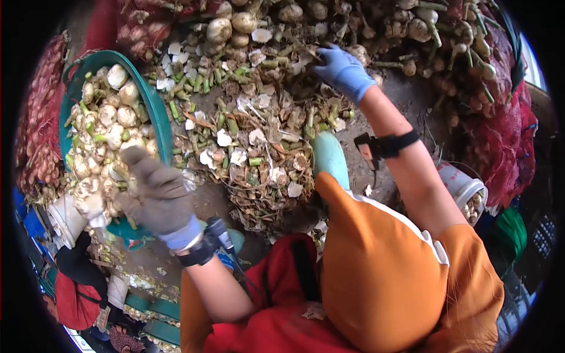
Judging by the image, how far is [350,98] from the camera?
10.67 inches

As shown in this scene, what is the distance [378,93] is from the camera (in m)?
0.251

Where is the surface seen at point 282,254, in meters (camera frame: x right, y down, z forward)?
(-0.014, 0.178, 0.399)

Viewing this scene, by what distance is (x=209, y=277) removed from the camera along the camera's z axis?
250 mm

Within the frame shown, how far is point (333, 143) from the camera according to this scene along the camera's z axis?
0.437 meters

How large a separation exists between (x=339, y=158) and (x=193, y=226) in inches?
14.57

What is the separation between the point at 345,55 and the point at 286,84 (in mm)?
154

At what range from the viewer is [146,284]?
0.764 meters

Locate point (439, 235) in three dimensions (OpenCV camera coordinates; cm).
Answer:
(18.2, 6.9, 15.0)

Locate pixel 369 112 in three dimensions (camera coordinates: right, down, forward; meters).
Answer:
(0.133, -0.107, 0.259)

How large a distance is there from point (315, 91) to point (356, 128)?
0.155 m

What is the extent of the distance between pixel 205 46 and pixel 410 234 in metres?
0.487

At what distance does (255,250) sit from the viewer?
0.630m

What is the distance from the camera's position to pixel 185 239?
0.239 meters

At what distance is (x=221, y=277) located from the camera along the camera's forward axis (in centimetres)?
25.6

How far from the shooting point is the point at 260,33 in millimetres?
302

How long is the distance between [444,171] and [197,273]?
675 millimetres
